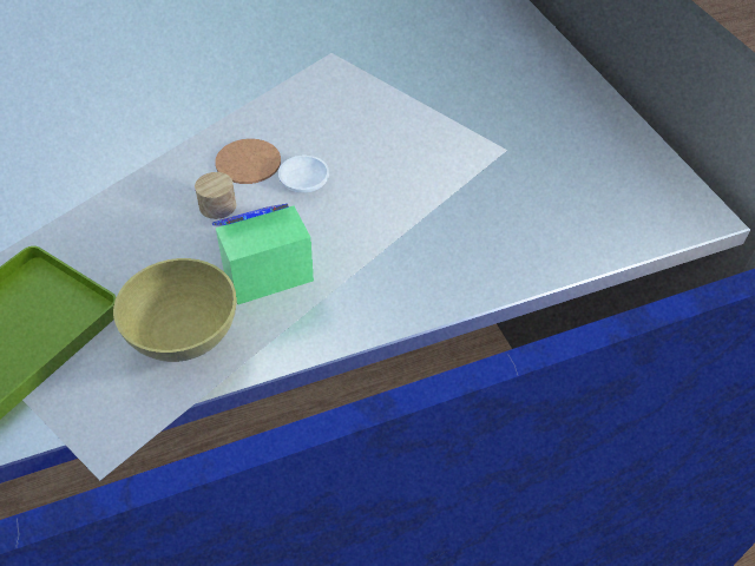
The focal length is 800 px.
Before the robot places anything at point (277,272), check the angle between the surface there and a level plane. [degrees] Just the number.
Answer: 90
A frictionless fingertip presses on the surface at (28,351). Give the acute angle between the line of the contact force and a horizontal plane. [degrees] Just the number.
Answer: 90
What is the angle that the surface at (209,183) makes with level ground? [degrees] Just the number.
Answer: 0
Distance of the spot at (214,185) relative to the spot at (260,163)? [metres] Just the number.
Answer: 0.10
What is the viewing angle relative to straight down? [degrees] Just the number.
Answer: 40
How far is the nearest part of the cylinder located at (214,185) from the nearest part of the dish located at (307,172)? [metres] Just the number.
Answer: 0.06
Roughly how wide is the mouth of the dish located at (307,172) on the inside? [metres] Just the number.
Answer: 0.06
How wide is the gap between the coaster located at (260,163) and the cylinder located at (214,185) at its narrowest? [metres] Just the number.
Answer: 0.02
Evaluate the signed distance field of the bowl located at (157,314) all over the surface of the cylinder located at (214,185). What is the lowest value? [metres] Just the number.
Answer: 0.12
